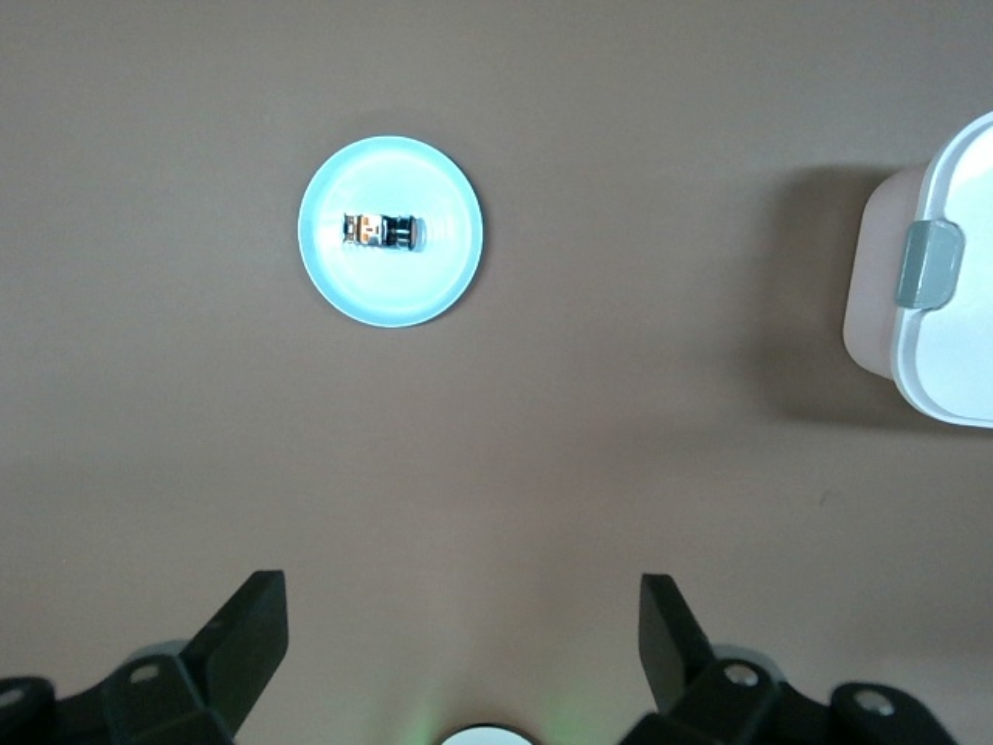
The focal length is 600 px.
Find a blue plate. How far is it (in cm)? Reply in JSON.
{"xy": [391, 287], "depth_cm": 61.2}
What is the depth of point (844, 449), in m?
0.626
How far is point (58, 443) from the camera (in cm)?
66.5
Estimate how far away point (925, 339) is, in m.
0.455
